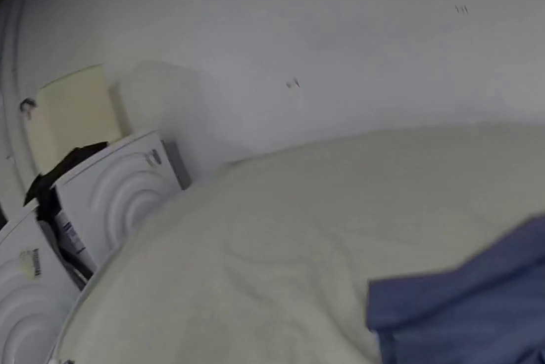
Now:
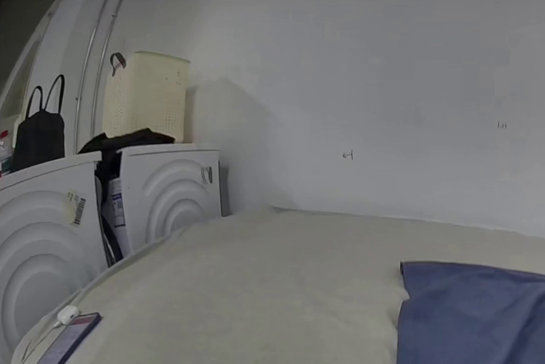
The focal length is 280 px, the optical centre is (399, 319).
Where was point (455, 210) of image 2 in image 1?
[425, 108]
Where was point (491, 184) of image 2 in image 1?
[460, 72]
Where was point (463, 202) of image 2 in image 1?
[432, 98]
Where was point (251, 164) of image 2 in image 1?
[196, 127]
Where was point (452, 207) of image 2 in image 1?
[421, 106]
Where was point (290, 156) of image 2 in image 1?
[232, 105]
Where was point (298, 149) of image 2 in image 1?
[236, 95]
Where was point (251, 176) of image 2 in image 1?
[201, 139]
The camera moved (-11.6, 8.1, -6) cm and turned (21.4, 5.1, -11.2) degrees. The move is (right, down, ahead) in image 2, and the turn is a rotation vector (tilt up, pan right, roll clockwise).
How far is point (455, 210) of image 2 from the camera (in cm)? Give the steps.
Same point in image 1: (425, 108)
Lens distortion: too large to triangulate
Estimated depth ~ 115.1 cm
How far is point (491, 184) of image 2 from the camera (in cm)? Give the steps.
Same point in image 1: (460, 72)
Lens distortion: too large to triangulate
Estimated depth ~ 108.7 cm
